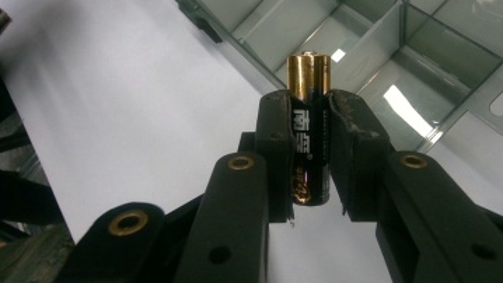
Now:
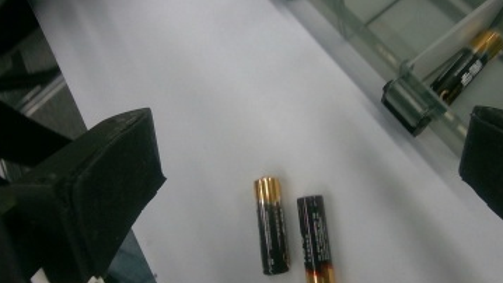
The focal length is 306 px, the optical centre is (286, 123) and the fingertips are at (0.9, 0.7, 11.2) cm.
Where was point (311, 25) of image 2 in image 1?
[239, 65]
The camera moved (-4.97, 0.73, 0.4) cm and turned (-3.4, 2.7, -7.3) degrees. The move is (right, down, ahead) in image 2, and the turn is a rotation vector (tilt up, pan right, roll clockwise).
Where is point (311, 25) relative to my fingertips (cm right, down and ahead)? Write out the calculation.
Match in image 1: (239, 65)
Lens distortion: small
Without the rotation = (239, 65) rotated by (3.4, -2.7, 7.3) degrees = (233, 39)
Parallax in x = 233 - 311 = -78 px
Pixels from centre = 233 - 286 = -53 px
Depth = (focal length * move right - pixels from centre * move ahead) / parallax = (306 * (-4.97) - (-53) * 0.4) / (-78) = (-1520.82 - (-21.2)) / (-78) = -1499.62 / (-78) = 19.2 cm
Right of the camera = (x - centre x) * depth / focal length = (311 - 286) * 19.2 / 306 = 1.6 cm
Down from the camera = (y - centre y) * depth / focal length = (25 - 123) * 19.2 / 306 = -6.1 cm
From the fingertips = (right, down, depth) - fingertips = (1.6, -6.1, 19.2) - (0.9, 0.7, 11.2) = (0.7, -6.8, 8.0) cm
Would the fingertips close on that exact spot? no
